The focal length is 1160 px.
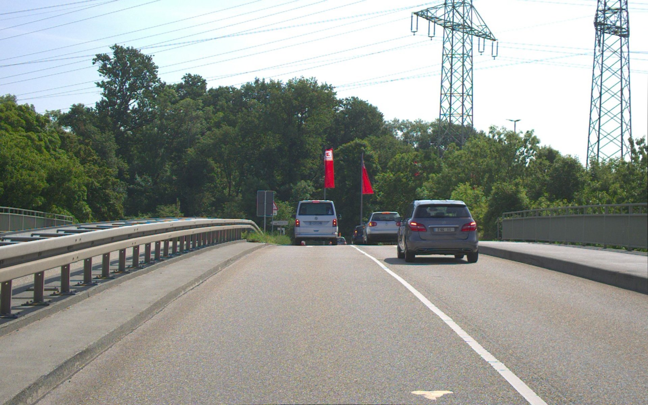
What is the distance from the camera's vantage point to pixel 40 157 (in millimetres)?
61594

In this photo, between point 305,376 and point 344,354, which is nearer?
point 305,376

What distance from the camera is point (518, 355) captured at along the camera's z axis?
10.6 metres

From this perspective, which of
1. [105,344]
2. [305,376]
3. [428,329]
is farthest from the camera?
[428,329]

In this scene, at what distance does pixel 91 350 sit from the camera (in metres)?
9.78

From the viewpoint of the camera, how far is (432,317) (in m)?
14.0

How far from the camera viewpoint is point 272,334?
40.1ft

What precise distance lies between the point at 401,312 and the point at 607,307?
9.43ft

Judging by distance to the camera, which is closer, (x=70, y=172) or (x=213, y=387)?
(x=213, y=387)

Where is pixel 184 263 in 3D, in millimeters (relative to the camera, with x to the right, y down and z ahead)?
(-2609, 1227, 21977)

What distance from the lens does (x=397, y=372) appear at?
31.5 ft

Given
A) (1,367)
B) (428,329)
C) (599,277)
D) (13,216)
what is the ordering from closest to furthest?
1. (1,367)
2. (428,329)
3. (599,277)
4. (13,216)

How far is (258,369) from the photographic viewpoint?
966cm

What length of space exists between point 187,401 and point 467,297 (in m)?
9.20

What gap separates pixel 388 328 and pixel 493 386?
13.1 feet

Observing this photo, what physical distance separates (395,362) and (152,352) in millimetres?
2228

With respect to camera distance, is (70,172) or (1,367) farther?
(70,172)

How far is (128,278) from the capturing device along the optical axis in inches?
644

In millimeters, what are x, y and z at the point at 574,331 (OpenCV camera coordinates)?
(2773, 1448, 12665)

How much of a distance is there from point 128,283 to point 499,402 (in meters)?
9.01

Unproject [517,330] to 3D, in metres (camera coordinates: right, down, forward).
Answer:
(2.15, 1.44, 12.70)

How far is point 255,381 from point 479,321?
5049 mm

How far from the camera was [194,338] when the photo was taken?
11597 millimetres
